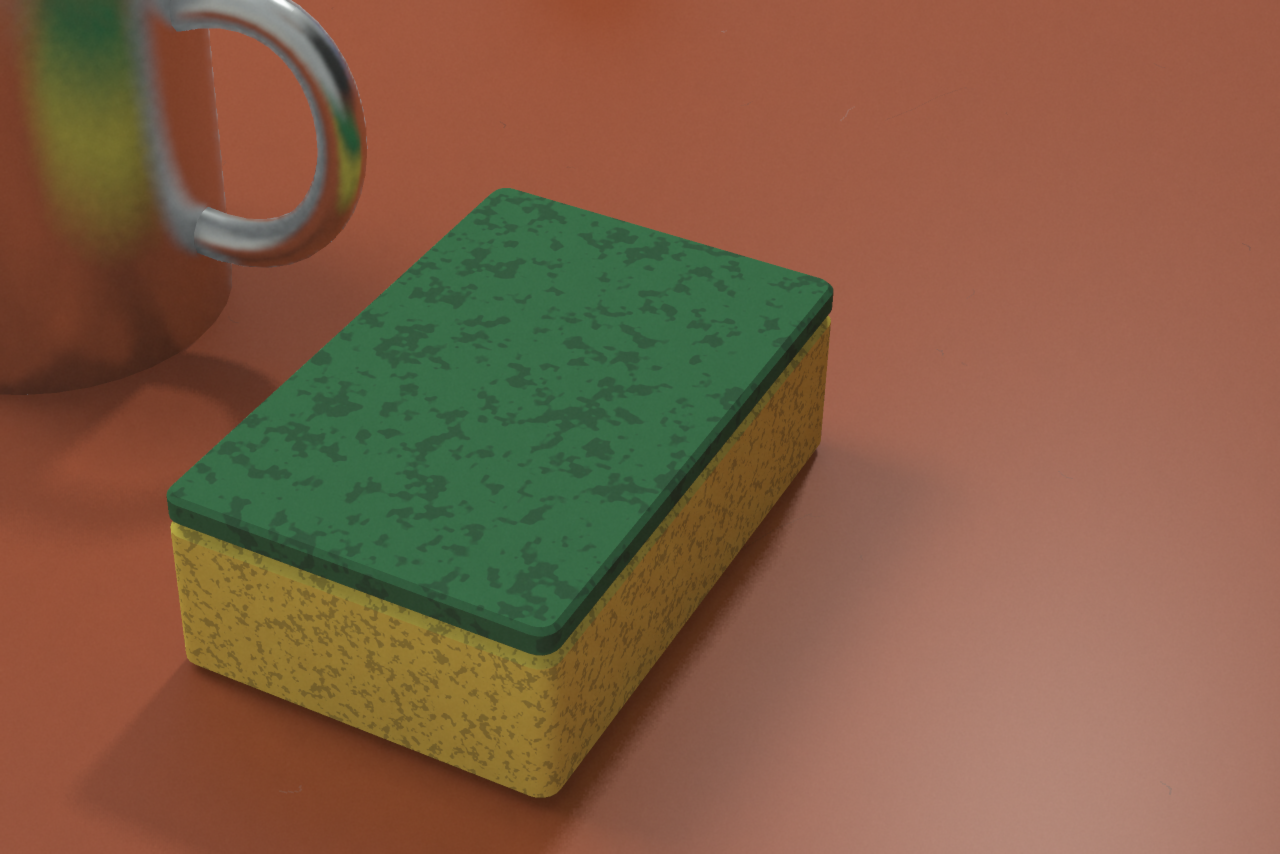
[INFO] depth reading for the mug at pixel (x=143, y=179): 18.3 inches.
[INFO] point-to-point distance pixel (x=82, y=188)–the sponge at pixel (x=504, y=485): 4.6 inches.
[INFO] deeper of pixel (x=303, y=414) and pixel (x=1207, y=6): Pixel (x=1207, y=6).
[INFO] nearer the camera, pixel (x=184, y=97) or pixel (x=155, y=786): Pixel (x=155, y=786).
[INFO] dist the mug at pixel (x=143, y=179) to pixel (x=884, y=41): 8.8 inches.
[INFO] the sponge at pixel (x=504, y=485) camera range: 15.7 inches.
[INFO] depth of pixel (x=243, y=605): 15.8 inches.
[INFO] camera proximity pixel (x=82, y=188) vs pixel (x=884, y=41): Pixel (x=82, y=188).
